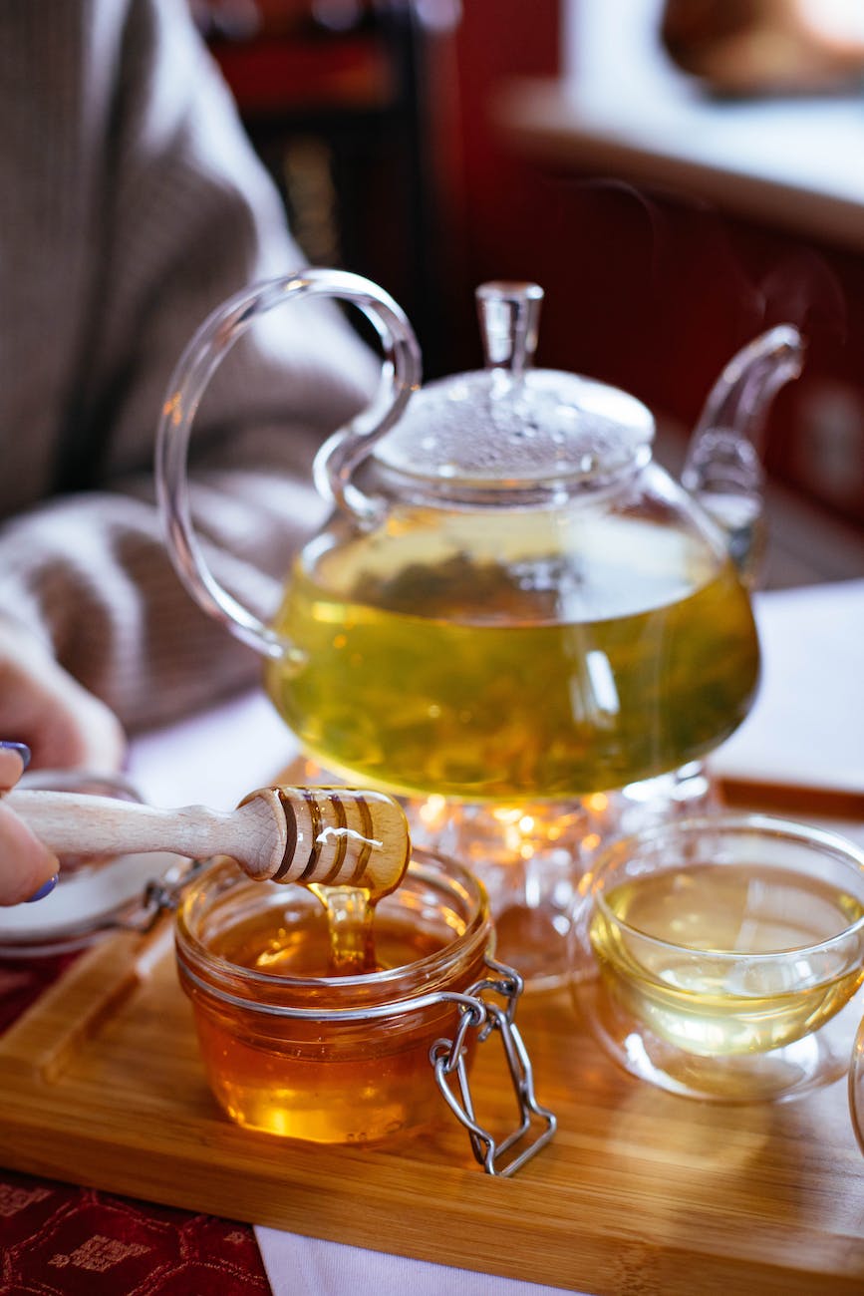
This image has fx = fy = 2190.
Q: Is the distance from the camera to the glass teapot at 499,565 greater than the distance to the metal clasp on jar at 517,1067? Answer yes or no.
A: Yes
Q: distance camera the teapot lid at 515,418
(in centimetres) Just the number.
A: 63.1
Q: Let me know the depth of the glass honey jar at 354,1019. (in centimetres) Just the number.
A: 51.7
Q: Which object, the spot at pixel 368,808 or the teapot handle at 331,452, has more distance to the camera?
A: teapot handle at 331,452
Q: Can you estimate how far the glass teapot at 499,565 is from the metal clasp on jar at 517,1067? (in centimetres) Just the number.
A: 15.2
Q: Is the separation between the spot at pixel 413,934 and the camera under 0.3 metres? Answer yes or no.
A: No
